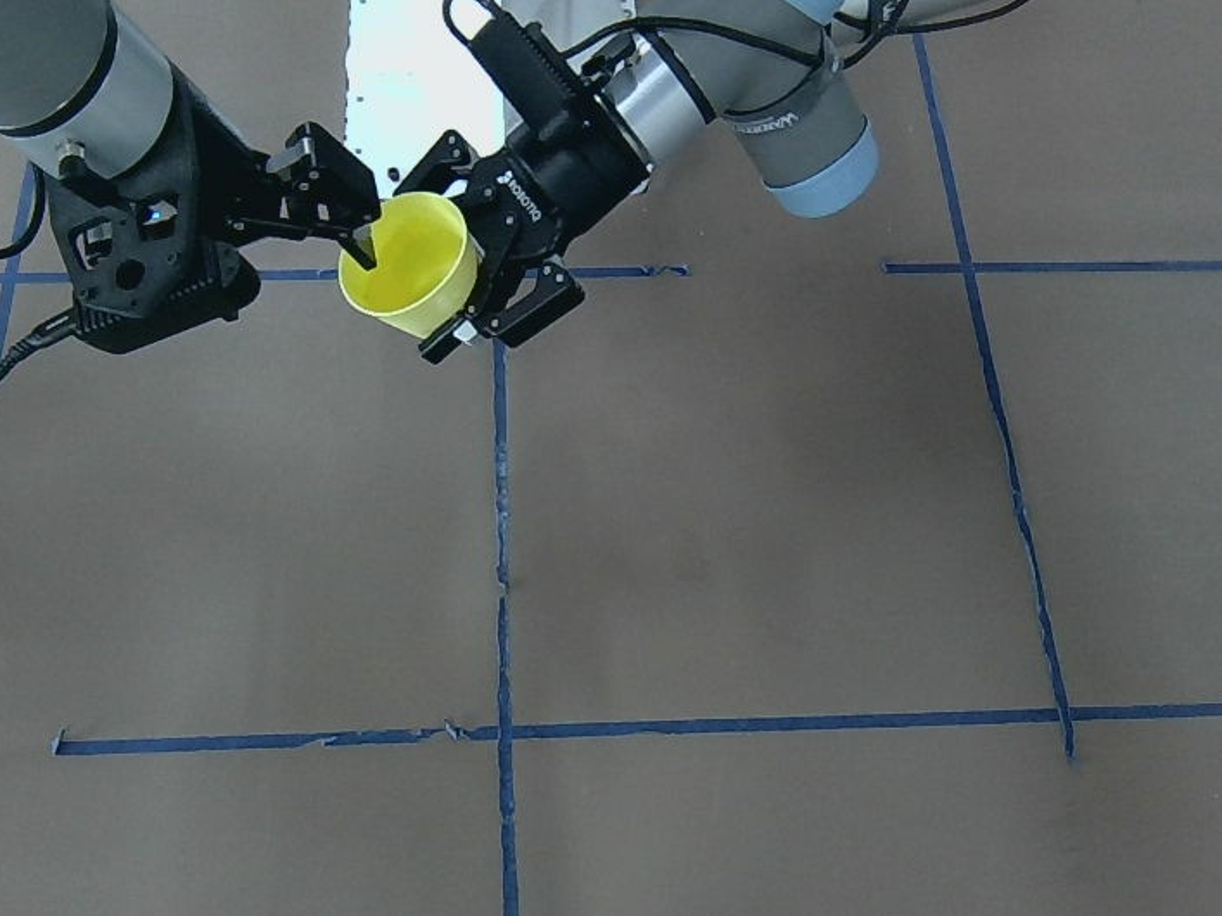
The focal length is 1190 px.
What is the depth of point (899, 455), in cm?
94.2
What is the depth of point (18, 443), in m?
0.912
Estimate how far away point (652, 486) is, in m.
0.920
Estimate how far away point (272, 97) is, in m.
1.064
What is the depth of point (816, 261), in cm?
101.5
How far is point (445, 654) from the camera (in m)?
0.854
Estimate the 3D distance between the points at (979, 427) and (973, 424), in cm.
0.5
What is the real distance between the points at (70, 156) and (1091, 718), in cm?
73.1
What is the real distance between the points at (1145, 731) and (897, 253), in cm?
44.4
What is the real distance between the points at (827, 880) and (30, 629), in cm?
58.4
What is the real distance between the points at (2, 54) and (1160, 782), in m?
0.811
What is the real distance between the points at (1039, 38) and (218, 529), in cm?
88.6
